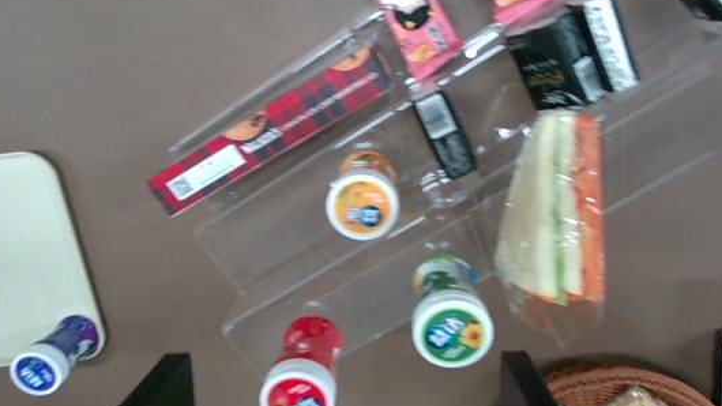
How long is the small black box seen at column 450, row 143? ~7.0 cm
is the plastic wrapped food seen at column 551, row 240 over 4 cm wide yes
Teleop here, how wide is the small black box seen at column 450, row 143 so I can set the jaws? ~2.8 cm
